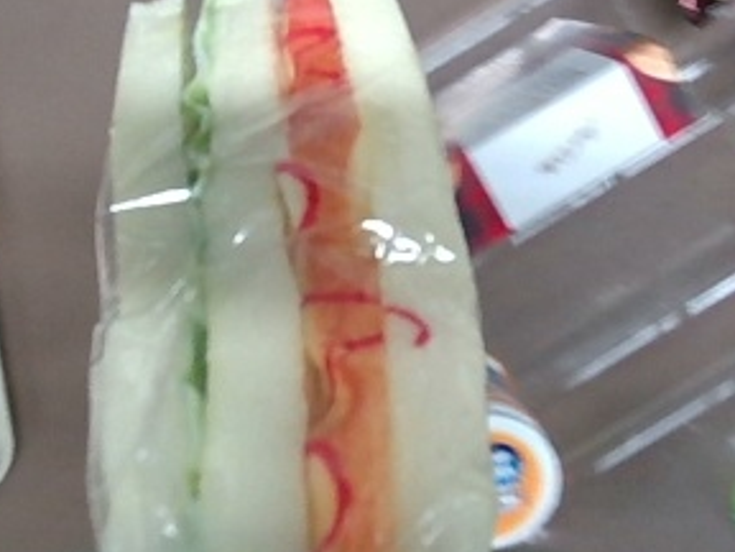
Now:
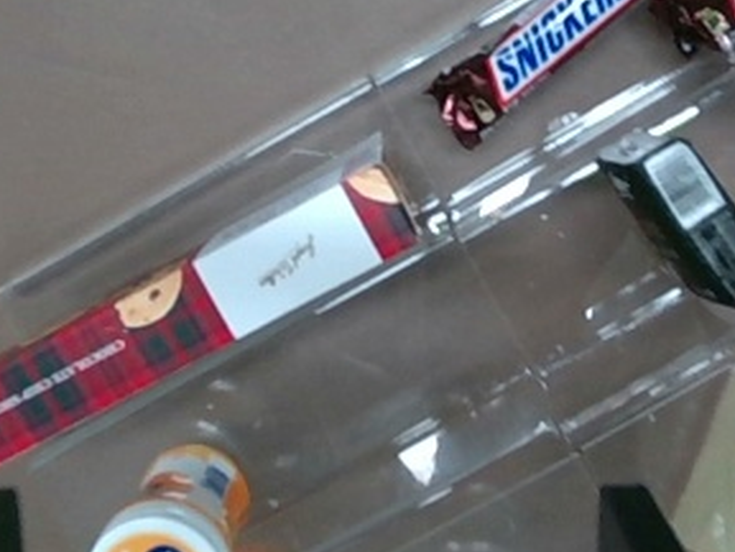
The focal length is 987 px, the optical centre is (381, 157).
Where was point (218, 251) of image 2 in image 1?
[494, 141]
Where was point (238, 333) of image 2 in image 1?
[515, 223]
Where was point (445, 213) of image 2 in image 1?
hidden
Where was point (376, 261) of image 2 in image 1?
[656, 141]
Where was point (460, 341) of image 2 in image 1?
[668, 227]
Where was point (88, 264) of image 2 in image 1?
hidden
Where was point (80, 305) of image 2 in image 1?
hidden
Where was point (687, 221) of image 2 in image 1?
out of view
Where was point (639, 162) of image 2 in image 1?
out of view
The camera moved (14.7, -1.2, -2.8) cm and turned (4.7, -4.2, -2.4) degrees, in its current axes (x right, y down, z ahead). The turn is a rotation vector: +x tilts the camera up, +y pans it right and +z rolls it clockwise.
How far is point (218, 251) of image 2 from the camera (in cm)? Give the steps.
In image 1: (494, 141)
Lens distortion: small
Corrected for the turn = (494, 141) rotated by (-4.7, 4.2, 2.4) degrees = (567, 229)
Disparity in x = 567 - 218 = 349 px
Pixels from centre = 567 - 381 = 186 px
Depth = (focal length · move right - pixels from centre · move ahead) / disparity = (987 · 14.7 - 186 · (-2.8)) / 349 = (14508.9 - (-520.8)) / 349 = 15029.7 / 349 = 43.1 cm
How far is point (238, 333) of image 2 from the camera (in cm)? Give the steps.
In image 1: (515, 223)
Lens distortion: small
Corrected for the turn = (515, 223) rotated by (-4.7, 4.2, 2.4) degrees = (586, 314)
Disparity in x = 586 - 238 = 348 px
Pixels from centre = 586 - 381 = 205 px
Depth = (focal length · move right - pixels from centre · move ahead) / disparity = (987 · 14.7 - 205 · (-2.8)) / 348 = (14508.9 - (-574)) / 348 = 15082.9 / 348 = 43.3 cm
